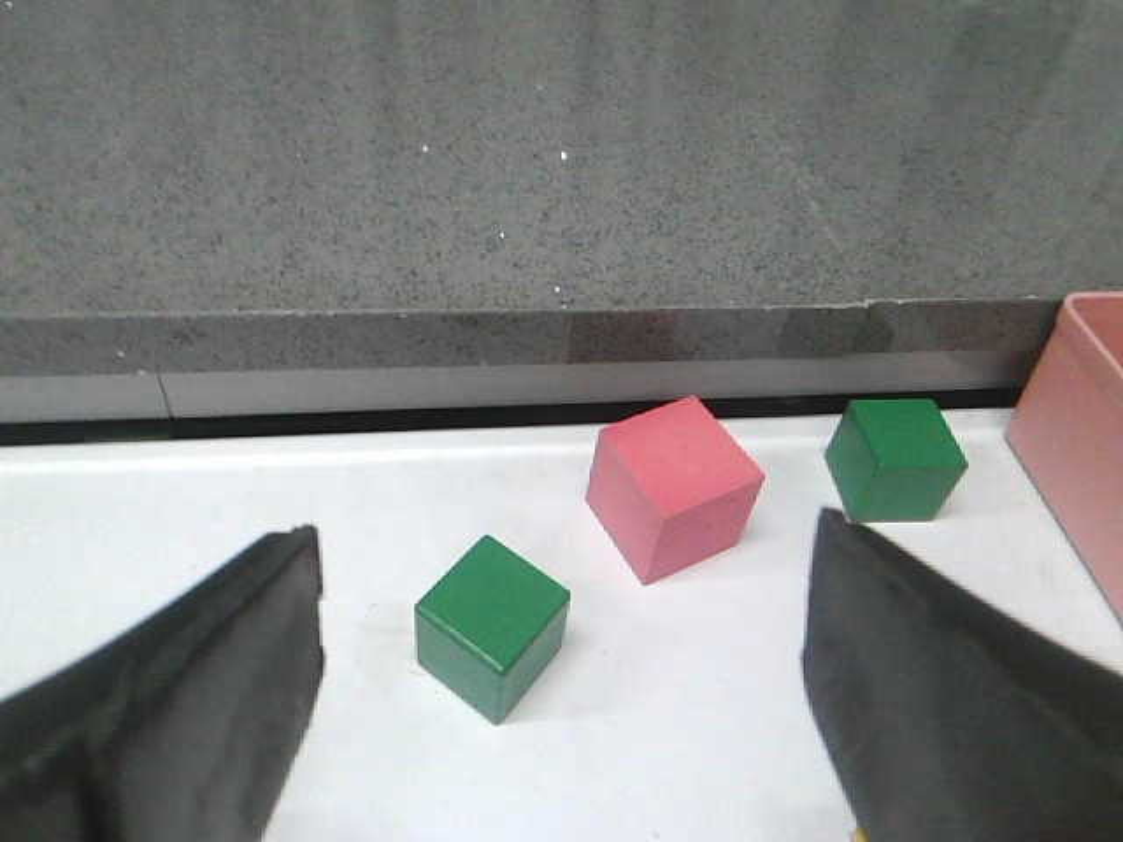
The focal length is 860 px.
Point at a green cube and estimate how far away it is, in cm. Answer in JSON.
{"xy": [488, 623], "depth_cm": 36.3}
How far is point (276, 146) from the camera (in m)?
0.522
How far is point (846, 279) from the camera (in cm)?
47.4
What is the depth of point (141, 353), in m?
0.423
